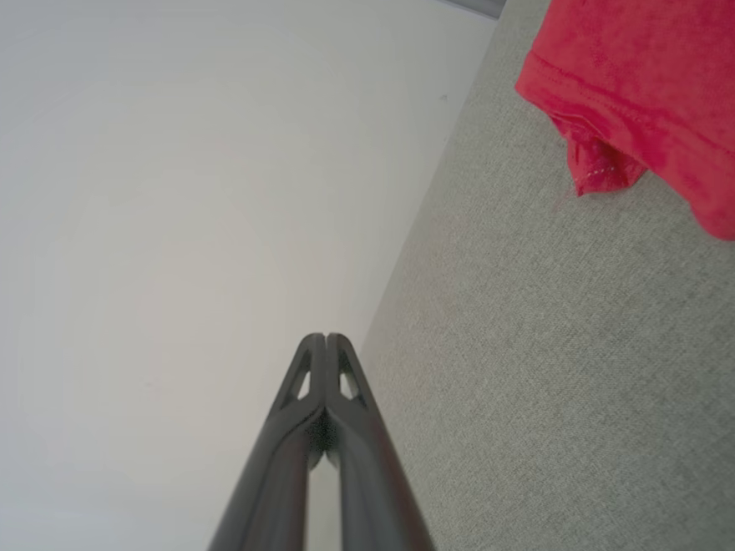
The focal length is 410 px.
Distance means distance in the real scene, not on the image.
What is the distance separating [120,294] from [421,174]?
47.1 cm

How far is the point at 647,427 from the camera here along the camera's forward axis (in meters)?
0.163

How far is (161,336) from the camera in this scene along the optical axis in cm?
60.2

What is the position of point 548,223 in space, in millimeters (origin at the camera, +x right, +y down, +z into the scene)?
(98, -29, 235)

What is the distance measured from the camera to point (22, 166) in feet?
1.529

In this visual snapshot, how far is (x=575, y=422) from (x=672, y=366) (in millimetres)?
51

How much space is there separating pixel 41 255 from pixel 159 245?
16.5 centimetres

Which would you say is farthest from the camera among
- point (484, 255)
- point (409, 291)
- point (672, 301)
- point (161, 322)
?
point (161, 322)

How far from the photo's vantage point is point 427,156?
1.921 feet

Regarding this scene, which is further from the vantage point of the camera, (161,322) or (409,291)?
(161,322)

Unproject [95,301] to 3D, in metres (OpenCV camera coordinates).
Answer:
(-0.402, 0.040, 0.563)

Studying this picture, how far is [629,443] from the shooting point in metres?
0.169

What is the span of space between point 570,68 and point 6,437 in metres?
0.863

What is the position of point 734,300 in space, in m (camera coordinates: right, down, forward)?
(0.121, 0.008, 0.145)

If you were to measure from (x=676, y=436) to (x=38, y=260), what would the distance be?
678 millimetres

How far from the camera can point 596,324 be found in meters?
0.193

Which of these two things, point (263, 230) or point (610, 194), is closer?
point (610, 194)

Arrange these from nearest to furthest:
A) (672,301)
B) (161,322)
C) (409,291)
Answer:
(672,301)
(409,291)
(161,322)

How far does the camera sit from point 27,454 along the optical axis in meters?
0.610

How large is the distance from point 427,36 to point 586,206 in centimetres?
42.0

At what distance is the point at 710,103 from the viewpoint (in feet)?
0.465

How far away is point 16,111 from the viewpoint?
17.28 inches

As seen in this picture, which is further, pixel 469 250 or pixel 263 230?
pixel 263 230
